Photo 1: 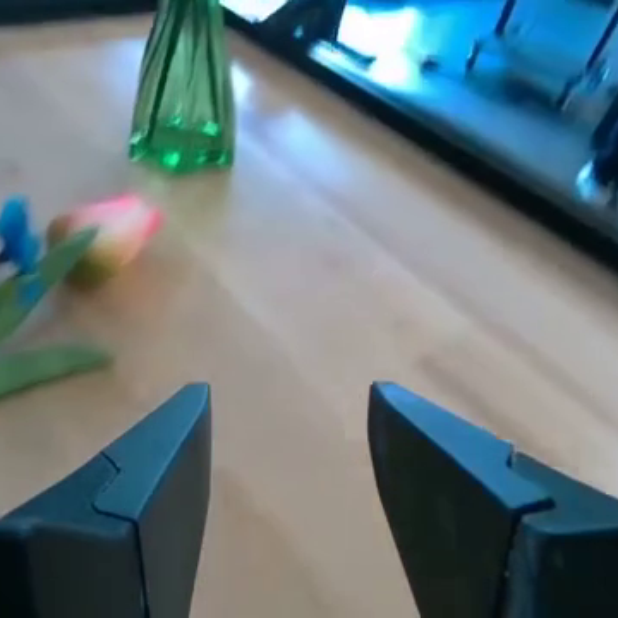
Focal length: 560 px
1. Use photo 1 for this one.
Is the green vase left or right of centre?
left
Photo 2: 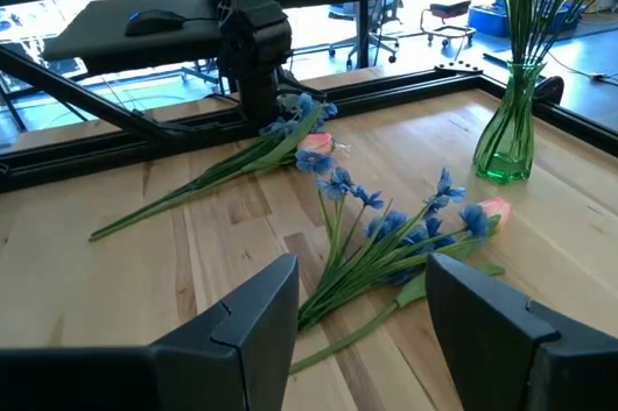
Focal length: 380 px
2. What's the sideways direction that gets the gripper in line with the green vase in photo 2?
right
